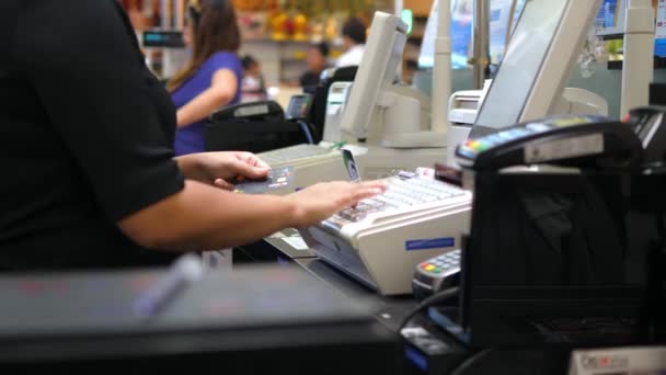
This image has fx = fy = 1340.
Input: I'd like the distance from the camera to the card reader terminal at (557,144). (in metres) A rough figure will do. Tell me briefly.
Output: 1.4 m or so.
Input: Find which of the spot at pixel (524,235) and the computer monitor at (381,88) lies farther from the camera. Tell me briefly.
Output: I think the computer monitor at (381,88).
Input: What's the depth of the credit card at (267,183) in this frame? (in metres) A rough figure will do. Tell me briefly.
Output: Roughly 1.8 m from the viewpoint.
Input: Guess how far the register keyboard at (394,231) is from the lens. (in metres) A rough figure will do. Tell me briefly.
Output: 1.6 m.
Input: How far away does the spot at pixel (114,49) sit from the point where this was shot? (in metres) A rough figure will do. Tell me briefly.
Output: The depth is 1.4 m.
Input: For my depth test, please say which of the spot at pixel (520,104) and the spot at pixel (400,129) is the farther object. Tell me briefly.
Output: The spot at pixel (400,129) is the farther one.
